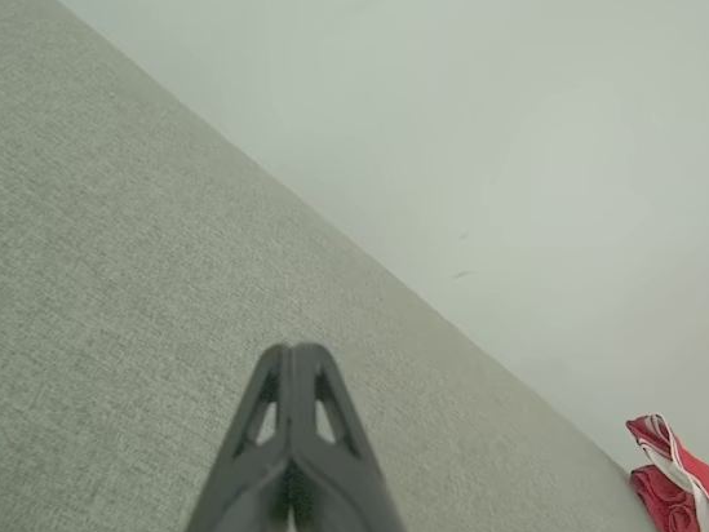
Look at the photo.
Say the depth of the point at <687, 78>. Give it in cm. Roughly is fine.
62 cm.
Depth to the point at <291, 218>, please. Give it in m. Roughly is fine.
0.38 m.
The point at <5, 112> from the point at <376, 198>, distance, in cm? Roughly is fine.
43 cm.
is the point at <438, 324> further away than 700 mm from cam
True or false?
False.
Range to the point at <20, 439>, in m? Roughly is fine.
0.15 m.
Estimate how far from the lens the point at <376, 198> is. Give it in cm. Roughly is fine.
64 cm.
